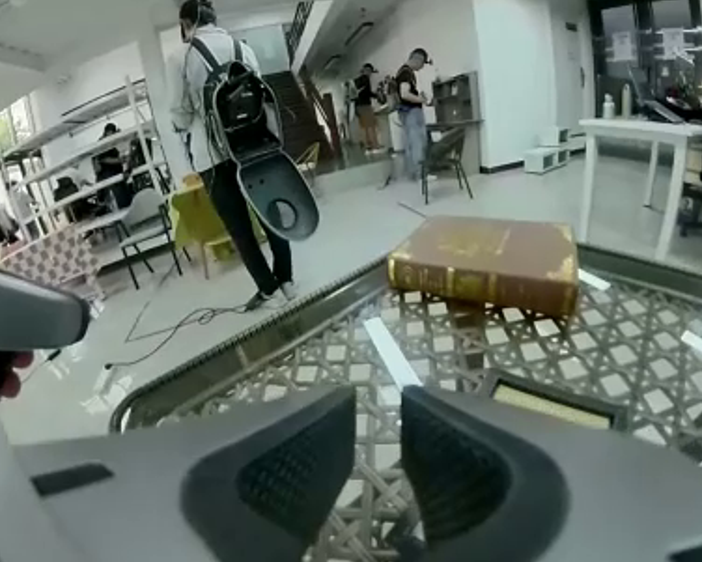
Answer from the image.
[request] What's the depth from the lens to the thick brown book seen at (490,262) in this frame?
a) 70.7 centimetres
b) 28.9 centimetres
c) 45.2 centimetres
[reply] b)
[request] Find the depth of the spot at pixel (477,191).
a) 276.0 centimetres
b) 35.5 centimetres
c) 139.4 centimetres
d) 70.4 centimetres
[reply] a)
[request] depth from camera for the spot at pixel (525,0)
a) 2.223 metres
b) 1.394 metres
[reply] a)
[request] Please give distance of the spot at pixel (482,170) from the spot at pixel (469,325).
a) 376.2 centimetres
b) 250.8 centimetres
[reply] a)
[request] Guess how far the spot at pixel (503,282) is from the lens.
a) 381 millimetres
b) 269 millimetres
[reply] b)
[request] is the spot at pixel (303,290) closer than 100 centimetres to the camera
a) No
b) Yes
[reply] a)
